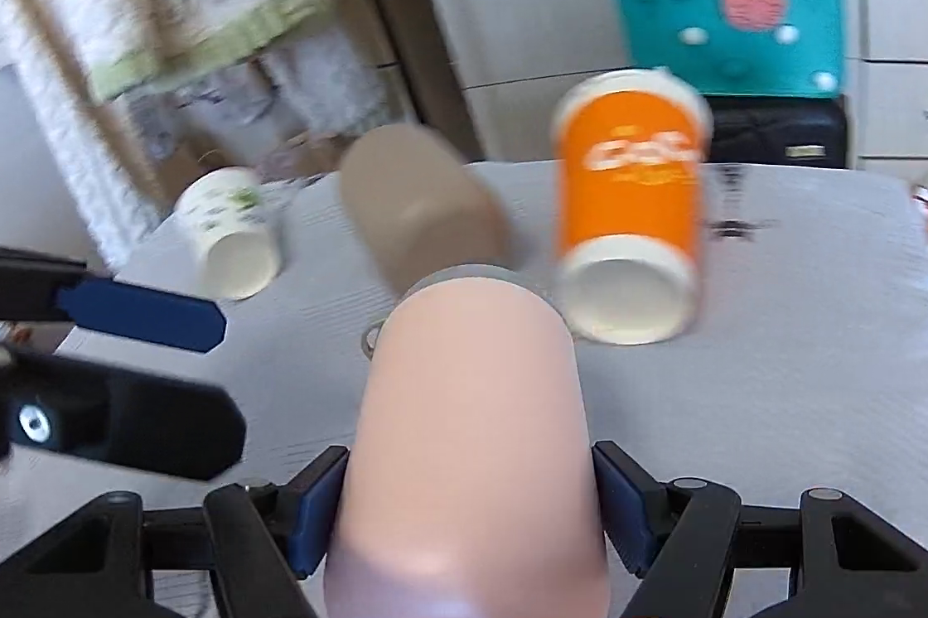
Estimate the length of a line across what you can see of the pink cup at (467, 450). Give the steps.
Actual size ≈ 4.9 cm
Opposite edges: (352, 452), (589, 448)
Size in pixels = √((589 − 352)² + (452 − 448)²) = 237 px
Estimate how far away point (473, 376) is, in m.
0.127
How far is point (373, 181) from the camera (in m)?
0.330
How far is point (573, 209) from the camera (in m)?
0.279
